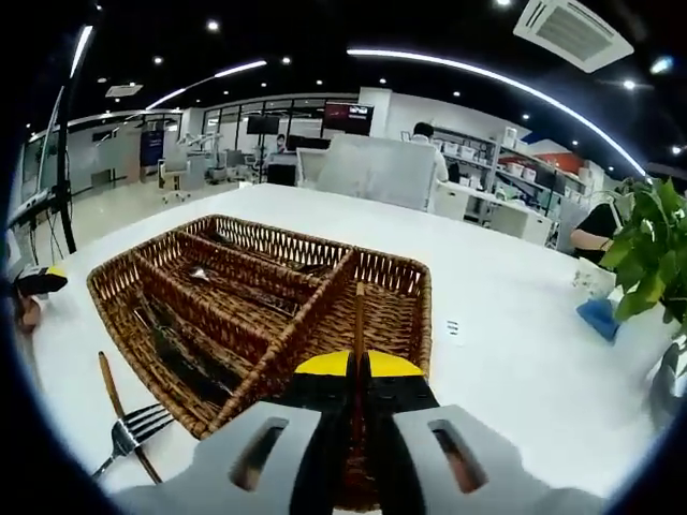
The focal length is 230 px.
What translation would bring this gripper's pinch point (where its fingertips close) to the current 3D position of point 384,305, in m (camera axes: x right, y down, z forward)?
(0.022, 0.007, 0.123)

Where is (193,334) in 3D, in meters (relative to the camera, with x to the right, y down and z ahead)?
(-0.151, 0.078, 0.161)

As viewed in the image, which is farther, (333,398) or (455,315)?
(455,315)

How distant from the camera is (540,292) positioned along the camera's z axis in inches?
13.36

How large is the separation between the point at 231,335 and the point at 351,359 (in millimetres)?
107

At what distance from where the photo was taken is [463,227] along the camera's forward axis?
2.183 ft

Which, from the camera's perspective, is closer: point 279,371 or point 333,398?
point 333,398

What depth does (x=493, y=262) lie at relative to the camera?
17.51 inches

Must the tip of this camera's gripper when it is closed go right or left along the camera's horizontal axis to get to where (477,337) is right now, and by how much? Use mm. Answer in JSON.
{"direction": "right", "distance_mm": 132}

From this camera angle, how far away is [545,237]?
1915 millimetres

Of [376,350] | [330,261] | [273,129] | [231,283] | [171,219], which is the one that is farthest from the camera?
[273,129]

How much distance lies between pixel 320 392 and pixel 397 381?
0.103ft

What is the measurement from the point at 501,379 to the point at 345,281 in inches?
8.26

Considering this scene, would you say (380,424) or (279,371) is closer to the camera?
(380,424)

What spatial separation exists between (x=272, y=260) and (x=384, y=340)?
0.629 feet

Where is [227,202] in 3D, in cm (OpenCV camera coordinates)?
(-37.5, -14.0, 57.5)

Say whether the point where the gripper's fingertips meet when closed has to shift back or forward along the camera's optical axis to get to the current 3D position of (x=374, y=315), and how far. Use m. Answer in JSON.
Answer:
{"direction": "forward", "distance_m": 0.104}

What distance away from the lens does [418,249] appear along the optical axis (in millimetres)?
443

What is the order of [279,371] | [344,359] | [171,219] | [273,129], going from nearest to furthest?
1. [344,359]
2. [279,371]
3. [171,219]
4. [273,129]

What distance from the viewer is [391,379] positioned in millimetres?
82

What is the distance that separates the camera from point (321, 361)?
0.099m

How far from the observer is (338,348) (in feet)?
0.609

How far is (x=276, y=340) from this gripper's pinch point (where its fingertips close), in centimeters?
6.3

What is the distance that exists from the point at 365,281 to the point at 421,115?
187.67 inches

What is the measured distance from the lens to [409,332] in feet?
0.701

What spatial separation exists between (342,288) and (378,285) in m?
0.049

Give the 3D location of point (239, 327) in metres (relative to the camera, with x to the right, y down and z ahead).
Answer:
(-0.083, 0.056, 0.142)
